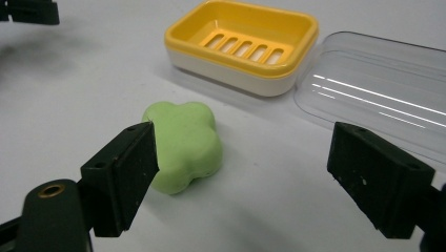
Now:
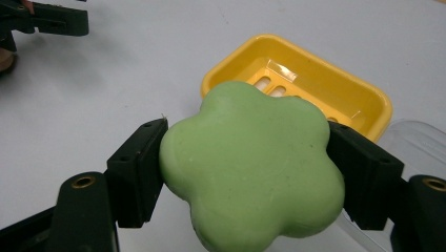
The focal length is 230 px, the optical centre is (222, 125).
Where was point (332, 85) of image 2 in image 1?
[271, 23]
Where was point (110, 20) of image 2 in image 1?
[77, 25]
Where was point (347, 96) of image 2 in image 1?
[284, 28]
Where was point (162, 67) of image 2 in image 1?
[130, 47]
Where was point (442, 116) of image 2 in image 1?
[361, 36]
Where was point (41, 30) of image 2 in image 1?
[15, 19]
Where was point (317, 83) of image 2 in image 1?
[260, 26]
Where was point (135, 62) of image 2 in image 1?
[104, 48]
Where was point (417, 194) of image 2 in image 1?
on the gripper
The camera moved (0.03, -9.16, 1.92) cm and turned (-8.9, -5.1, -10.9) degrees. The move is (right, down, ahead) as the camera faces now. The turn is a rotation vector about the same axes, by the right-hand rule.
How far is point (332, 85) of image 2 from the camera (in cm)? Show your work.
Match in image 1: (271, 23)
Lens distortion: small
With the camera's turn undone = (271, 23) rotated by (8.9, 5.1, 10.9) degrees = (322, -12)
Parallax in y = -12 − 85 = -97 px
Pixels from centre = -12 − 125 = -137 px
Depth = (focal length × move down − pixels from centre × move ahead) ÷ parallax = (230 × (-9.16) − (-137) × 1.92) ÷ (-97) = (-2106.8 − (-263.04)) ÷ (-97) = -1843.76 ÷ (-97) = 19.0 cm
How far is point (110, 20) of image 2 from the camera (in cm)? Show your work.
Match in image 1: (77, 25)
Lens distortion: small
With the camera's turn undone = (77, 25) rotated by (8.9, 5.1, 10.9) degrees = (118, -40)
Parallax in y = -40 − 20 = -60 px
Pixels from centre = -40 − 125 = -165 px
Depth = (focal length × move down − pixels from centre × move ahead) ÷ parallax = (230 × (-9.16) − (-165) × 1.92) ÷ (-60) = (-2106.8 − (-316.8)) ÷ (-60) = -1790 ÷ (-60) = 29.8 cm
